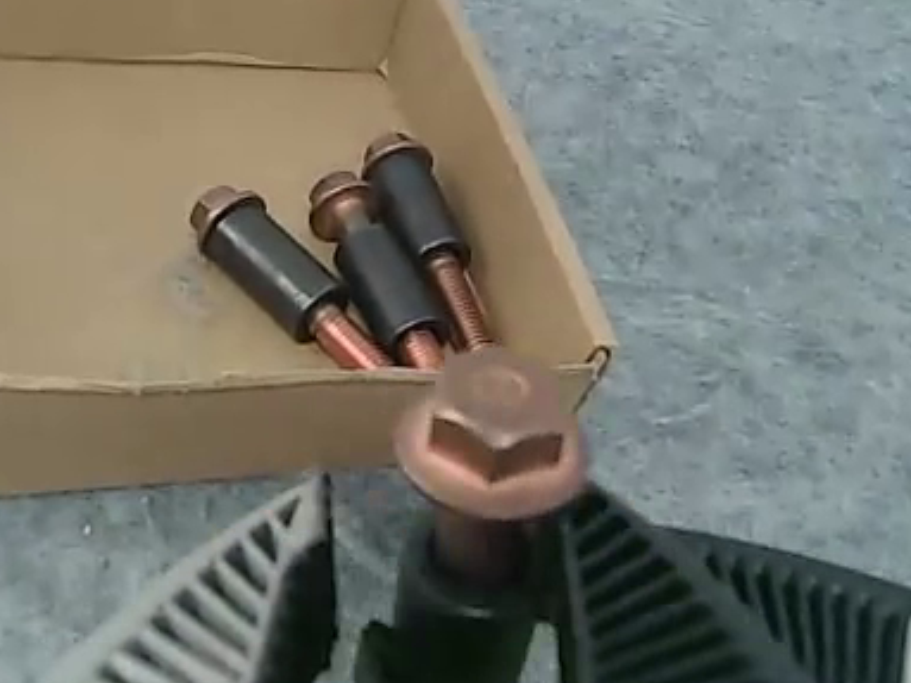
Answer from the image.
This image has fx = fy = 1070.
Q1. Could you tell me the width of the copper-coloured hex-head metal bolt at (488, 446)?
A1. 0.019 m

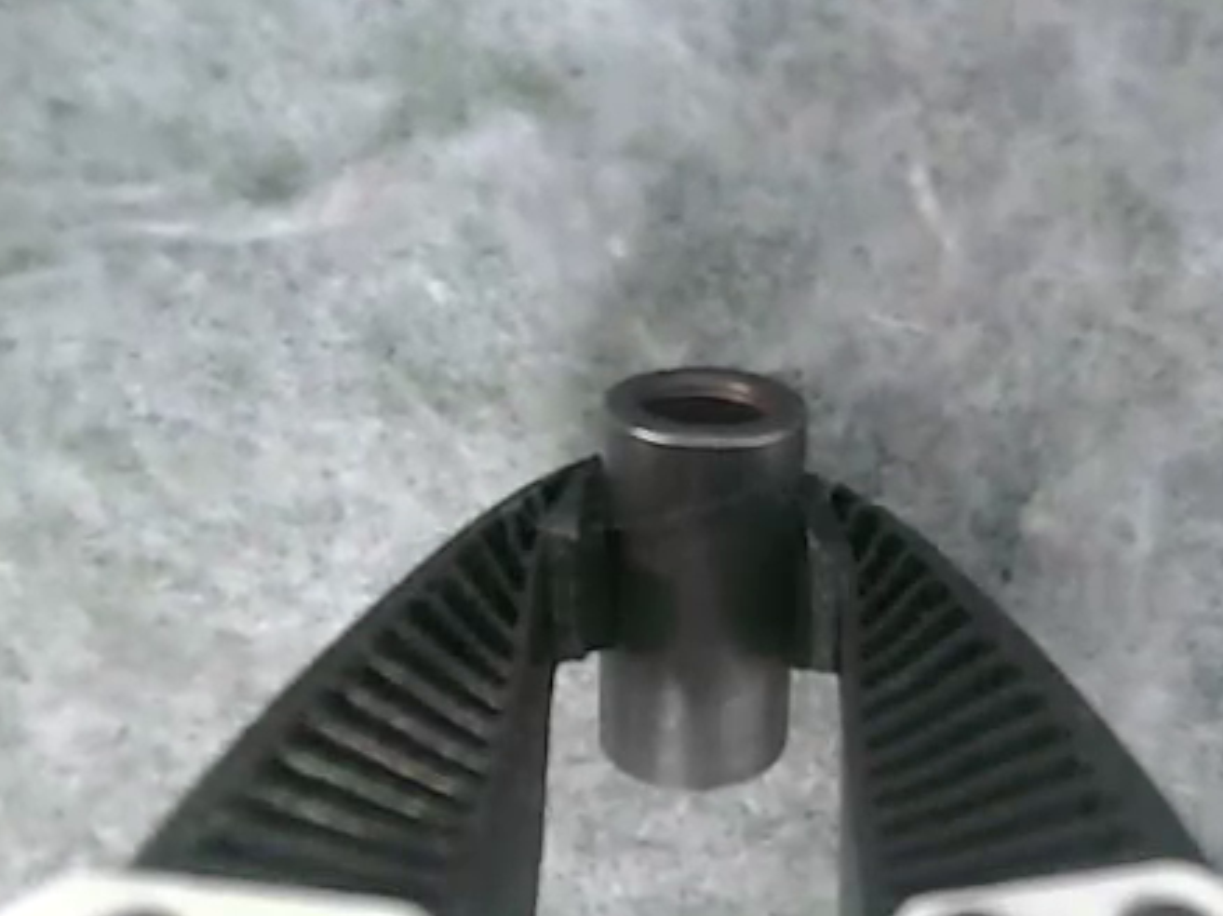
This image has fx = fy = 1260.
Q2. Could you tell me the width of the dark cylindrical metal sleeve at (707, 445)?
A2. 0.016 m

